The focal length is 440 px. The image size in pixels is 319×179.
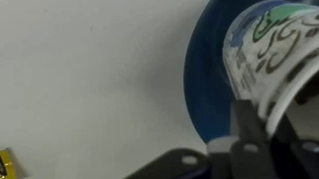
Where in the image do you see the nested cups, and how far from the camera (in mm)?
(290, 42), 163 mm

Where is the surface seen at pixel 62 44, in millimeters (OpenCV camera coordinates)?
(-71, -33, 327)

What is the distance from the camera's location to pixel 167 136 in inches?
14.73

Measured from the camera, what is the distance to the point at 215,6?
0.870 feet

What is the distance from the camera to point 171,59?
339mm

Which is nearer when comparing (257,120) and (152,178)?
(152,178)

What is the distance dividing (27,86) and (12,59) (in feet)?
0.078

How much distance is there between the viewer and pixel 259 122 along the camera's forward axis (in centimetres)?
14.9

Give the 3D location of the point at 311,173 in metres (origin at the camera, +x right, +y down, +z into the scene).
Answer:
(0.039, 0.022, 0.113)

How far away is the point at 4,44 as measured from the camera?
0.323 meters

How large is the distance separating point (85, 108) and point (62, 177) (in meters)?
0.072

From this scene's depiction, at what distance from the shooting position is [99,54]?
333 mm

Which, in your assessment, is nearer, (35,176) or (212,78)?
(212,78)

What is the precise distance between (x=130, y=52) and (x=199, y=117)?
0.077 m

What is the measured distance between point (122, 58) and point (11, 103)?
94 millimetres

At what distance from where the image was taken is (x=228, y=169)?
0.124 m

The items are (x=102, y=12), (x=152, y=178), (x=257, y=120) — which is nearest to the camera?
(x=152, y=178)

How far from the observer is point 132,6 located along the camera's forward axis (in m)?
0.317
